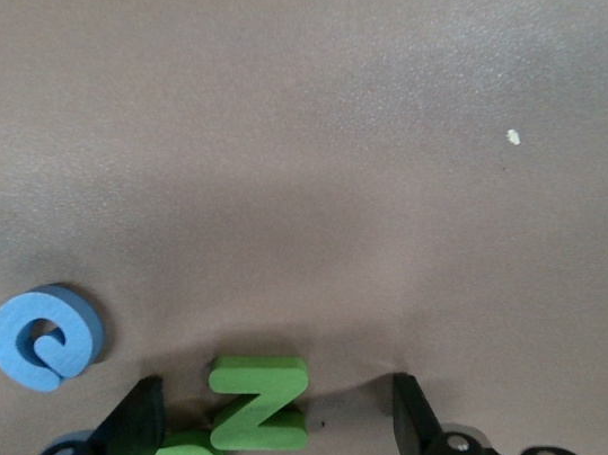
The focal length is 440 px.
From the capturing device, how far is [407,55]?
0.427 feet

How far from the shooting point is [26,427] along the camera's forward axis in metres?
0.148

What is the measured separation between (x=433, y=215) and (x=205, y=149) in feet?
0.243

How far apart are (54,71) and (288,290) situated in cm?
9.7

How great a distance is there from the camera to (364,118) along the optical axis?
13.3 cm

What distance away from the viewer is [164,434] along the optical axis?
0.492 feet

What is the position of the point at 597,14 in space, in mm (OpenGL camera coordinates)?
(88, 64, -129)

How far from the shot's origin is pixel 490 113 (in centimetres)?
13.3

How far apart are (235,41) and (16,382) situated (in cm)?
13.3

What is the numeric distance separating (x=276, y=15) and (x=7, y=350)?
132 mm

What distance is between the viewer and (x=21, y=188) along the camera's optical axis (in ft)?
0.443

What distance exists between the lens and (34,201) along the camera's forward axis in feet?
0.445

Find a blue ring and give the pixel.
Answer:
[45, 339]

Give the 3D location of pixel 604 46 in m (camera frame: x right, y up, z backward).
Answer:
(0.091, 0.055, -0.131)

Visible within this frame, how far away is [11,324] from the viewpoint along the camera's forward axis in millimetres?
134
